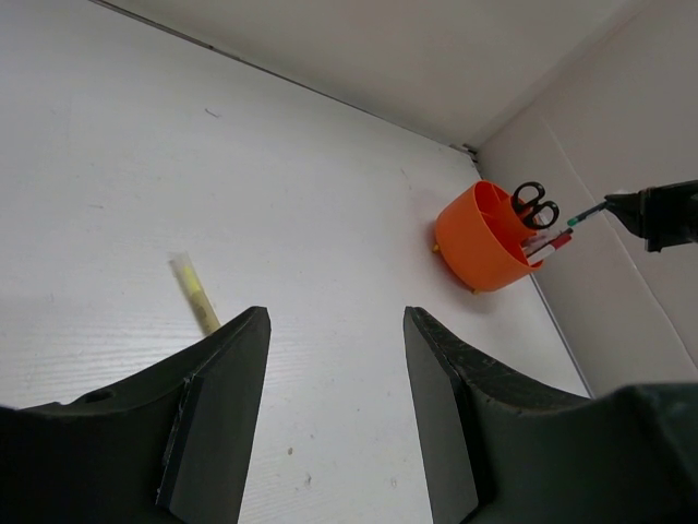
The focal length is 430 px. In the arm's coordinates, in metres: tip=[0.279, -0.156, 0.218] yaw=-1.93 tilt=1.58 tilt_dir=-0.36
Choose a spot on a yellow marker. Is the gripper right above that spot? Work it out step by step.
Yellow marker: pixel (182, 268)
Going straight down, the gripper lands at: (159, 457)
Gap right in the picture ~ -0.022 m (measured parallel to the ground, though from here the point appears right of the landing spot)
Gap up in the picture ~ 0.151 m
Picture right, in the arm's axes = (cos(yaw), sin(yaw)) = (cos(-1.93), sin(-1.93)) = (-0.352, -0.936)
Picture up, in the arm's axes = (-sin(yaw), cos(yaw)) = (0.936, -0.352)
Move = gap right * picture right + gap up * picture up = -0.022 * (-0.352, -0.936) + 0.151 * (0.936, -0.352) = (0.149, -0.033) m
New position = tip + move = (0.279, -0.156) + (0.149, -0.033) = (0.428, -0.189) m
Distance to move = sqrt(0.149**2 + (-0.033)**2) = 0.153 m
Lined up (within 0.02 m)? 0.153 >= 0.02, so no
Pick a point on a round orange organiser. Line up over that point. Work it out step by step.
Round orange organiser: pixel (481, 234)
Going straight down, the gripper lands at: (159, 457)
Gap right in the picture ~ 0.303 m
Gap up in the picture ~ 0.303 m
Picture right, in the arm's axes = (cos(yaw), sin(yaw)) = (cos(-1.93), sin(-1.93)) = (-0.352, -0.936)
Picture up, in the arm's axes = (-sin(yaw), cos(yaw)) = (0.936, -0.352)
Move = gap right * picture right + gap up * picture up = 0.303 * (-0.352, -0.936) + 0.303 * (0.936, -0.352) = (0.177, -0.390) m
New position = tip + move = (0.279, -0.156) + (0.177, -0.390) = (0.456, -0.546) m
Distance to move = sqrt(0.177**2 + (-0.390)**2) = 0.428 m
Lined up before the move (within 0.02 m)? 0.428 >= 0.02, so no
